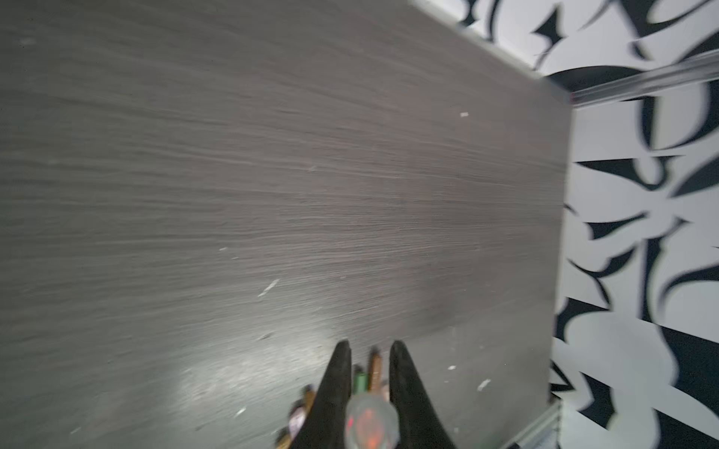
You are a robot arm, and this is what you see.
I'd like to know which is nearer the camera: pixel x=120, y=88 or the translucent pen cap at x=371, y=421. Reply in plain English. Pixel x=120, y=88 and the translucent pen cap at x=371, y=421 differ in depth, and the closer of them is the translucent pen cap at x=371, y=421.
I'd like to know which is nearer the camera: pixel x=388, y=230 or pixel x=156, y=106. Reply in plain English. Pixel x=388, y=230 and pixel x=156, y=106 differ in depth, and the closer of them is pixel x=156, y=106.
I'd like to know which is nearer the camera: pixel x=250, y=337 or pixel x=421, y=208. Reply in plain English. Pixel x=250, y=337 and pixel x=421, y=208 differ in depth, and the closer of them is pixel x=250, y=337.
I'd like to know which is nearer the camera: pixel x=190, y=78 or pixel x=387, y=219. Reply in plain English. Pixel x=190, y=78 and pixel x=387, y=219 differ in depth, and the closer of them is pixel x=190, y=78.
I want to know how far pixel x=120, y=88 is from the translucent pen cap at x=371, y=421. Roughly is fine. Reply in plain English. The translucent pen cap at x=371, y=421 lies at a distance from pixel x=120, y=88 of about 0.27 meters.
